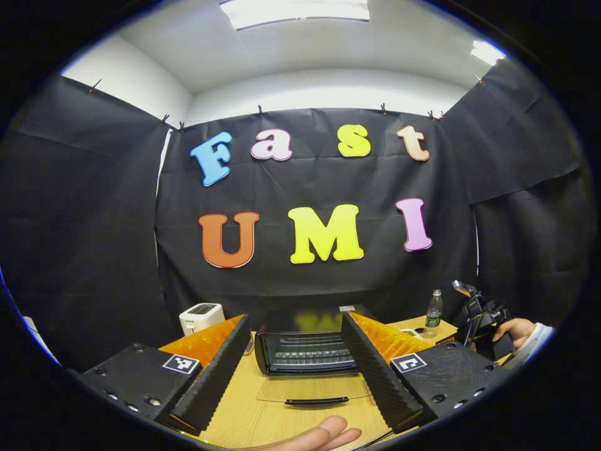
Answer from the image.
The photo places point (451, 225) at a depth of 82 cm.
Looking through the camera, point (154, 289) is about 74 cm away.
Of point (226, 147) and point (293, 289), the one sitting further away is point (226, 147).
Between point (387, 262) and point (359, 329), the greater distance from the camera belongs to point (387, 262).
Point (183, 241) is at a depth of 86 cm.
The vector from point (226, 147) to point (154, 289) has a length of 93 cm.
